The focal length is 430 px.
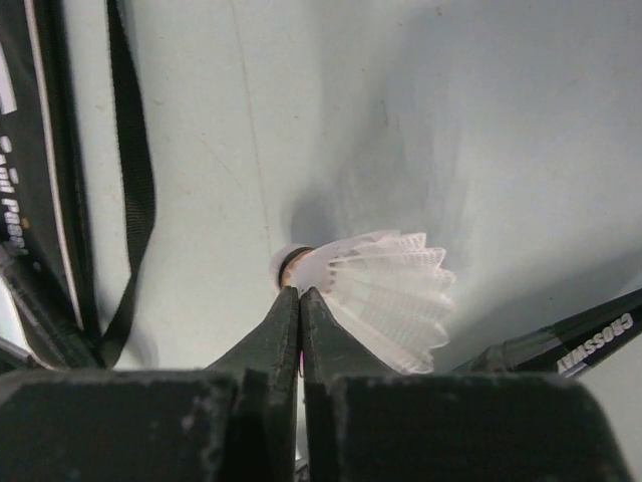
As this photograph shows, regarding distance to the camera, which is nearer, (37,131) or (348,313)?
(348,313)

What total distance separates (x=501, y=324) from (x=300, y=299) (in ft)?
0.291

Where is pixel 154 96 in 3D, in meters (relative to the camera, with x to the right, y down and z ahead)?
(-0.090, -0.078, 0.230)

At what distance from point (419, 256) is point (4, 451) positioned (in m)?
0.150

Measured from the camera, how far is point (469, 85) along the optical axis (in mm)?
149

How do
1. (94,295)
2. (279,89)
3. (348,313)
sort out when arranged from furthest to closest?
(94,295)
(279,89)
(348,313)

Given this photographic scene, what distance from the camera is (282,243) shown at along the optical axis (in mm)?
215

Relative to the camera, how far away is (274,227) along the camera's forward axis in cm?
21.4

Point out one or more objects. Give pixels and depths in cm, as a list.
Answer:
- racket handle [575, 341]: 14.1 cm

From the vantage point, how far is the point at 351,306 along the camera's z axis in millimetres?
165

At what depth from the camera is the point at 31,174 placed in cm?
30.6

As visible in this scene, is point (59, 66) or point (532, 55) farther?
point (59, 66)

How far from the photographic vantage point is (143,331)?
310mm

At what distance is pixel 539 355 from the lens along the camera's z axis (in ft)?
0.486

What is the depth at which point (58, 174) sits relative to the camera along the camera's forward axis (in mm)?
280

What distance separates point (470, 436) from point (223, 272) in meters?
0.223

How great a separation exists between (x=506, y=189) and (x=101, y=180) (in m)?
0.246

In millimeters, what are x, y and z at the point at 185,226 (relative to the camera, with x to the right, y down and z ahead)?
(-80, -8, 250)
